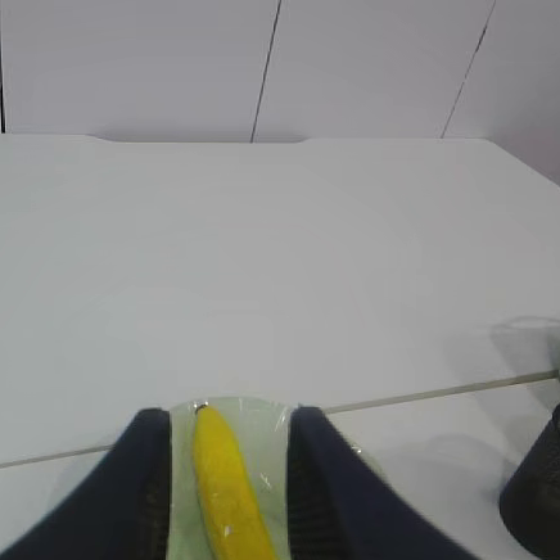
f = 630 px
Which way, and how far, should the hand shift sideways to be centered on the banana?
Right 0.8 centimeters
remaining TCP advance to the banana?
Around 24.4 centimeters
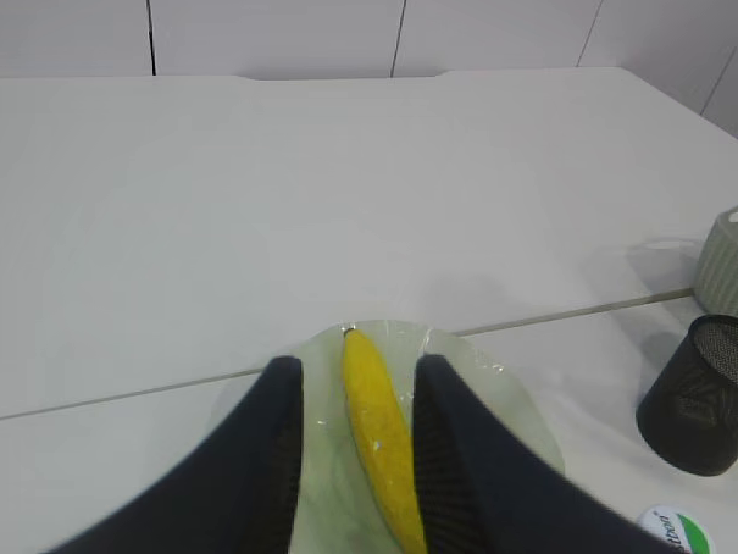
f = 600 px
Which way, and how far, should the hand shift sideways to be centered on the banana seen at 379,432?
Right 1.8 centimeters
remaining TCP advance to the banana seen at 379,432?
Around 25.8 centimeters
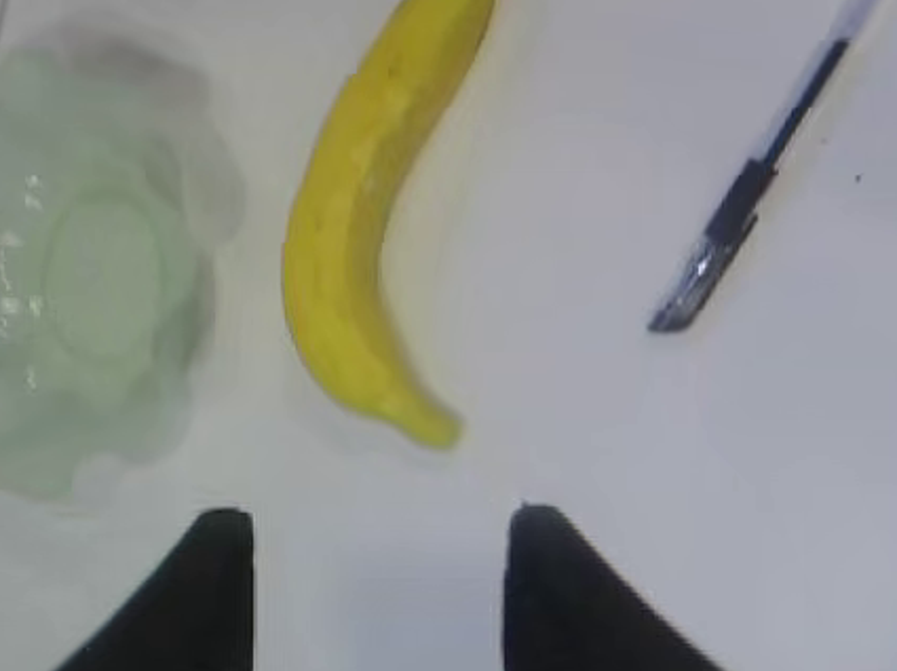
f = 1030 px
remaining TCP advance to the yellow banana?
Around 30.3 centimeters
